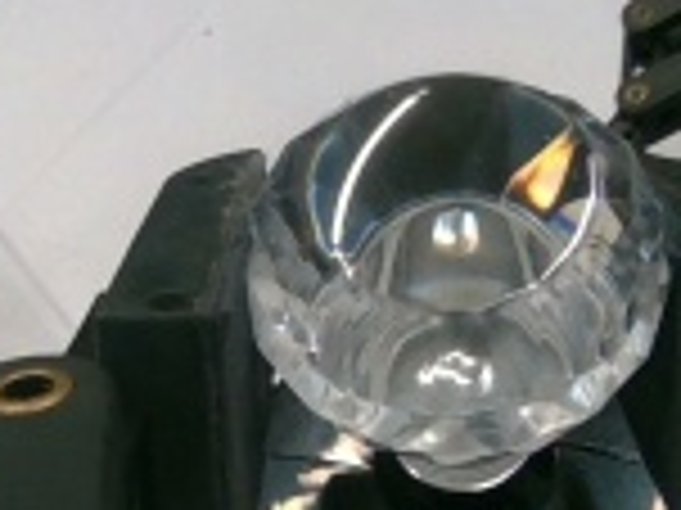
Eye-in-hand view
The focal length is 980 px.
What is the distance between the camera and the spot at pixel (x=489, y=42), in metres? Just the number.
0.448
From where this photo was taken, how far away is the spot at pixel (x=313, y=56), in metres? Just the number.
0.449
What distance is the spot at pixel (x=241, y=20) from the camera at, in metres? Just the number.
0.479
